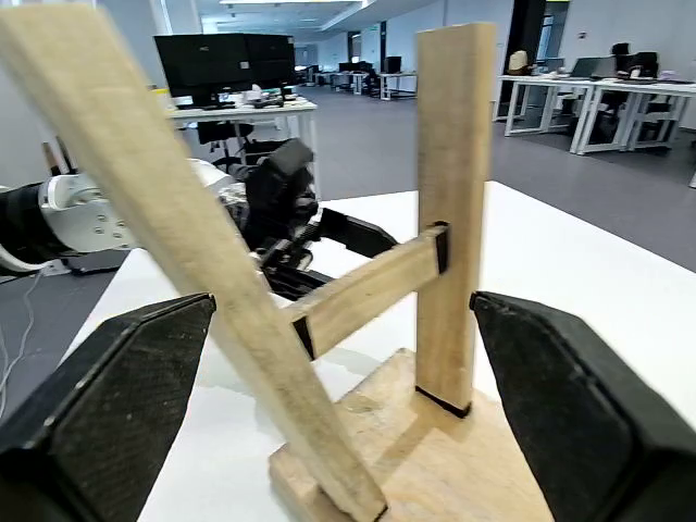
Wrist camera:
What is the Euclidean distance between the spot at pixel [308, 253] and the spot at pixel [404, 470] (cm)? Reply in plain English.
Going straight from the spot at pixel [308, 253] to the spot at pixel [404, 470] covers 15.4cm.
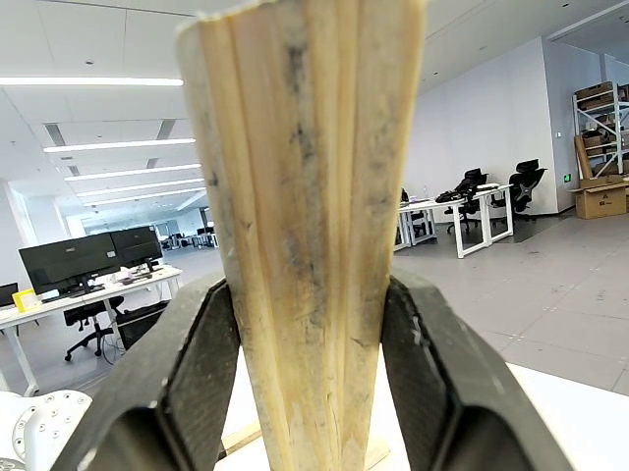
What is the Euclidean distance between the spot at pixel [305, 275] and the spot at pixel [379, 131] (cm)? Reply in plain English.
Going straight from the spot at pixel [305, 275] to the spot at pixel [379, 131] covers 3.6cm.
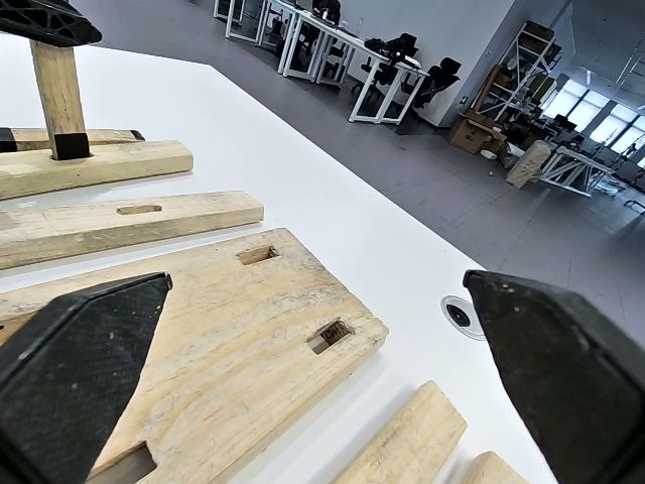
What is the Euclidean distance between the spot at pixel [276, 429] and the spot at pixel [213, 275] (cm)? Reply in plain English.
Going straight from the spot at pixel [276, 429] to the spot at pixel [213, 275] covers 10.8cm.
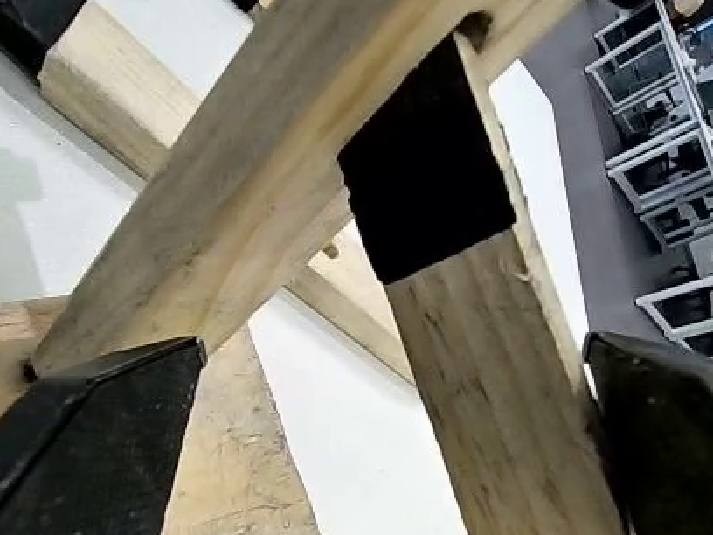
What is the Euclidean distance between the spot at pixel [289, 483] and the spot at pixel [96, 193] (cm)? Reply in plain English.
Going straight from the spot at pixel [289, 483] to the spot at pixel [96, 193] covers 10.9cm.
